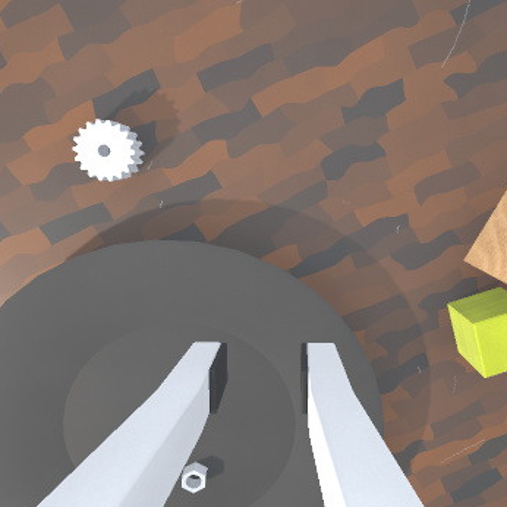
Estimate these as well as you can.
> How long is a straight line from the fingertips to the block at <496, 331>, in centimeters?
12.9 centimetres.
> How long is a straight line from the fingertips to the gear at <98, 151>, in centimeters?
12.8 centimetres.
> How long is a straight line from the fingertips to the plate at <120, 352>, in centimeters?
12.2 centimetres.
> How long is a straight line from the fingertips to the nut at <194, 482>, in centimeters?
15.1 centimetres.
